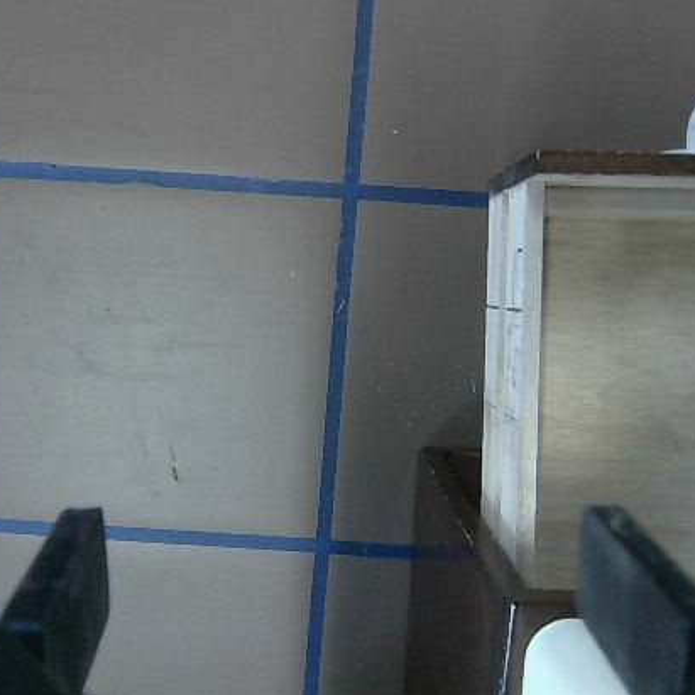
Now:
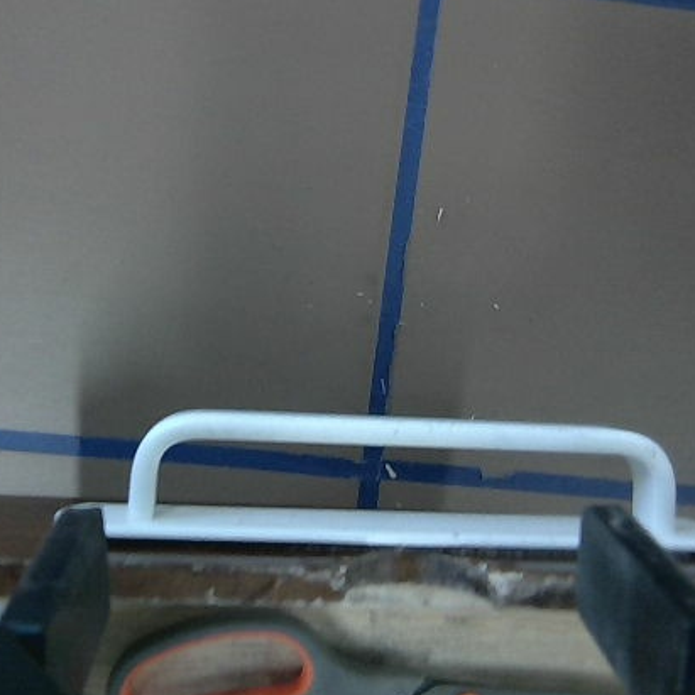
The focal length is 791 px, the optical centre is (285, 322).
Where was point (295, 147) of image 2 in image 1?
out of view
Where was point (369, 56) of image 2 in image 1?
out of view
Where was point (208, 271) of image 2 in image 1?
[607, 61]
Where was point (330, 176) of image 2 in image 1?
out of view
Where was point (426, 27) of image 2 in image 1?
out of view
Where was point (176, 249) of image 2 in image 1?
[583, 45]
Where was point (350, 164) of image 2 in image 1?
out of view
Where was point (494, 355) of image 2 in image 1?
out of view
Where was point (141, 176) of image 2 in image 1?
out of view
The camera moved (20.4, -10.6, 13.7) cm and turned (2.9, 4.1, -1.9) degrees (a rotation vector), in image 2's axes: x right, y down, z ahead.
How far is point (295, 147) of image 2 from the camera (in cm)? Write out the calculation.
Same point in image 1: out of view, so can't triangulate
Depth ≈ 36.8 cm
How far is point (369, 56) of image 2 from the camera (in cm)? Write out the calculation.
Same point in image 1: out of view, so can't triangulate
Depth ≈ 36.7 cm
